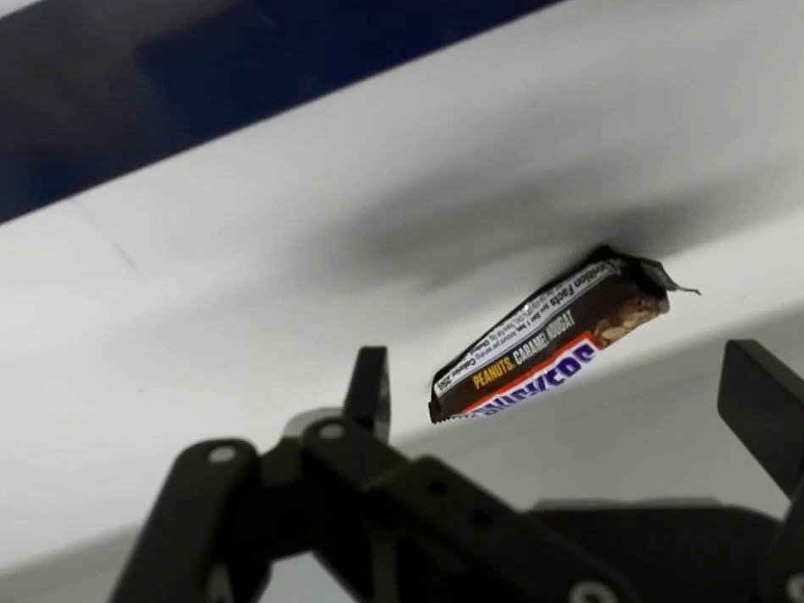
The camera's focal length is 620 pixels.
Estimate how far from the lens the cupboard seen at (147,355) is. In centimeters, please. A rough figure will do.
It's roughly 20 cm from the lens.

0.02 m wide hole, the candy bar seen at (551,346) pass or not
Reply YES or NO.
NO.

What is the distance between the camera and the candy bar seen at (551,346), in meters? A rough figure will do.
0.23 m, roughly.

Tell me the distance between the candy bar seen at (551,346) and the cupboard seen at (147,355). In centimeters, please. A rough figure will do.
Straight line: 14 cm.

